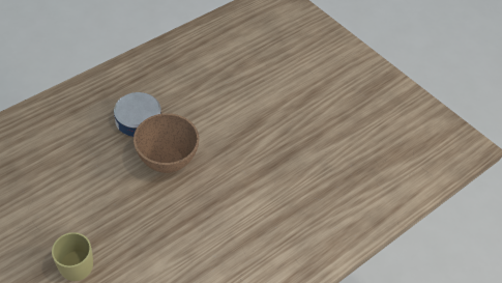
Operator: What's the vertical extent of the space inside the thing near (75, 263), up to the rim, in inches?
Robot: 2.0 inches
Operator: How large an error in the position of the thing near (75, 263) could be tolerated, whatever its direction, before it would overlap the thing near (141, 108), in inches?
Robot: 9.3 inches
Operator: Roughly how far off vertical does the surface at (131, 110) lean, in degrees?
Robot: 90°
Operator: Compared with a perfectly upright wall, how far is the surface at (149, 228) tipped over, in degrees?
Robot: 90°
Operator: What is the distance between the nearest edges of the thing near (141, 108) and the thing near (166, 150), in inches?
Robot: 0.5 inches
